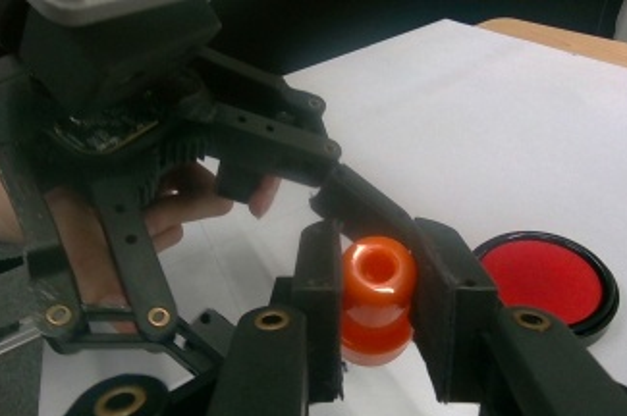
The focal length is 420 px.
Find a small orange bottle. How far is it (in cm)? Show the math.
Pixel: (377, 260)
Edge pixels: (376, 365), (381, 238)
Apparent span = √((381 - 376)² + (365 - 238)²) = 127 px
True span ≈ 3.0 cm
Distance = focal length × true span / apparent span = 420 × 3.0 / 127 = 9.9 cm
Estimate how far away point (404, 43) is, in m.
0.505
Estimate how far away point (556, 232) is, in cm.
24.0
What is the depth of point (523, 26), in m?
0.536
